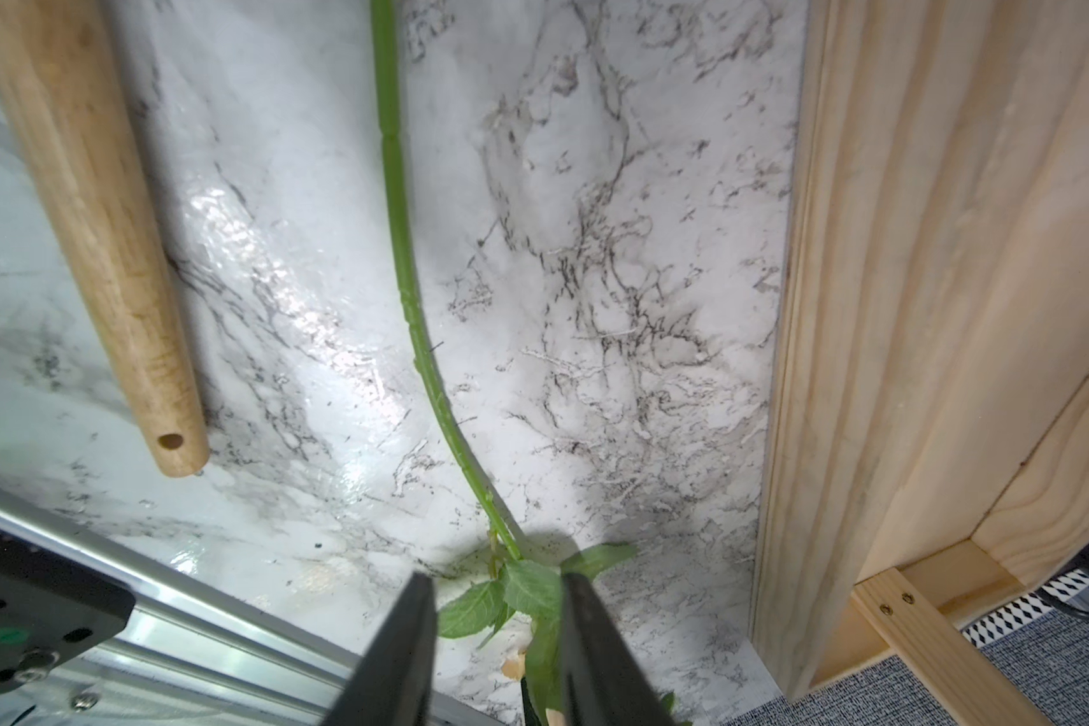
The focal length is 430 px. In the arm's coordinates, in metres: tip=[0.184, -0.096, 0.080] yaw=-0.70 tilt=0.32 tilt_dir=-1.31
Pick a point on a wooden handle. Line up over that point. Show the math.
Wooden handle: at (29, 2)
Where the gripper would land: (440, 387)
Offset right in the picture ≈ -0.060 m
Offset up in the picture ≈ 0.098 m
Picture right, in the arm's axes = (cos(yaw), sin(yaw)) = (cos(-0.70), sin(-0.70)) = (0.765, -0.644)
Picture up, in the arm's axes = (-sin(yaw), cos(yaw)) = (0.644, 0.765)
Move = offset right × picture right + offset up × picture up = -0.060 × (0.765, -0.644) + 0.098 × (0.644, 0.765) = (0.017, 0.114) m
Goal = tip + move = (0.184, -0.096) + (0.017, 0.114) = (0.201, 0.018) m
Length of the move = √(0.017² + 0.114²) = 0.115 m
Lined up before the move (within 0.02 m)? 0.115 ≥ 0.02, so no
